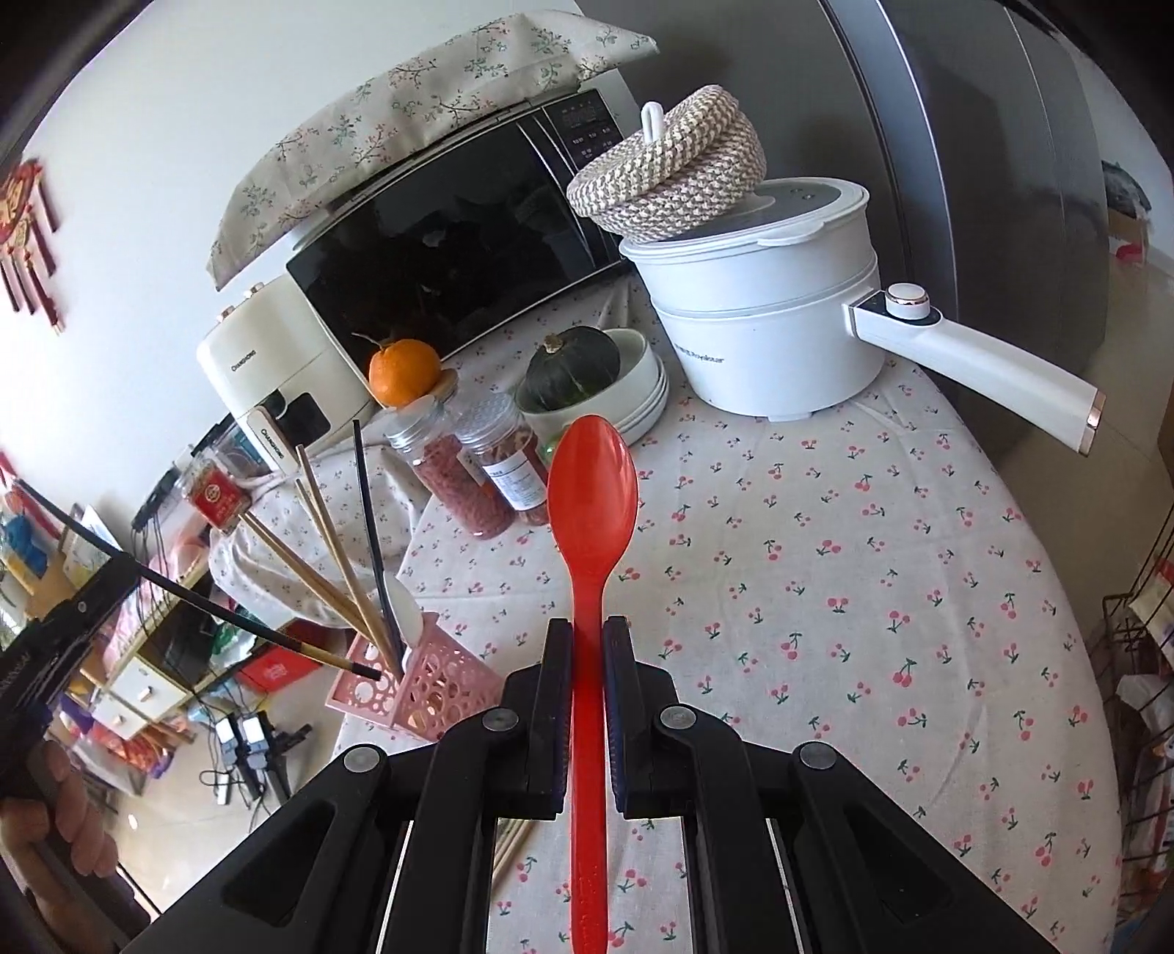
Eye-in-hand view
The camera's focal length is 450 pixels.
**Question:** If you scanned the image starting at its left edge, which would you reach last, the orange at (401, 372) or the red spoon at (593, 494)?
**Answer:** The red spoon

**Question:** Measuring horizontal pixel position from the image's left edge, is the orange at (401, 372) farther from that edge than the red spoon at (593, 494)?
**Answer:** No

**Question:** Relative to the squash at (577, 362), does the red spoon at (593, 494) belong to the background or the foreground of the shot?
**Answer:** The foreground

